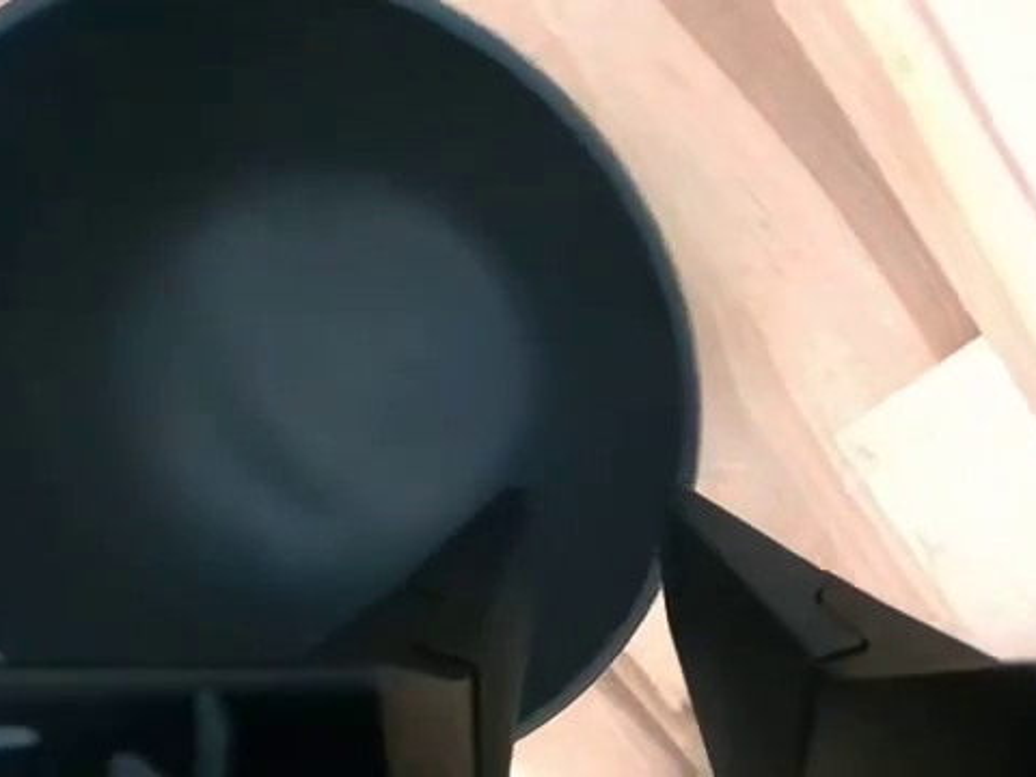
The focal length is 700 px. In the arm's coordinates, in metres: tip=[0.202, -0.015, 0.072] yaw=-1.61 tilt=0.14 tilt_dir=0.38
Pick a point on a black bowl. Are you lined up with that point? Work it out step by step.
Black bowl: at (264, 346)
Going straight down, the gripper lands at: (599, 433)
Gap right in the picture ≈ -0.084 m
Gap up in the picture ≈ 0.014 m
Picture right, in the arm's axes = (cos(yaw), sin(yaw)) = (cos(-1.61), sin(-1.61)) = (-0.039, -0.999)
Picture up, in the arm's axes = (-sin(yaw), cos(yaw)) = (0.999, -0.039)
Move = gap right · picture right + gap up · picture up = -0.084 · (-0.039, -0.999) + 0.014 · (0.999, -0.039) = (0.017, 0.083) m
New position = tip + move = (0.202, -0.015) + (0.017, 0.083) = (0.219, 0.068) m
Distance to move = √(0.017² + 0.083²) = 0.085 m
Lined up (within 0.02 m)? 0.085 ≥ 0.02, so no
